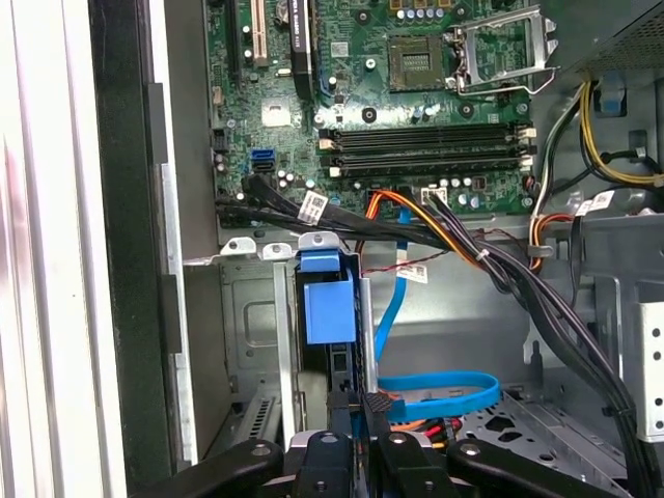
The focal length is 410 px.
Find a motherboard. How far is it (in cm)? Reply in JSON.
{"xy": [335, 99], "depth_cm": 31.4}
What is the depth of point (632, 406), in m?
0.202
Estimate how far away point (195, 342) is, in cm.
24.3
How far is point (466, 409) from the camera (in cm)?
17.2
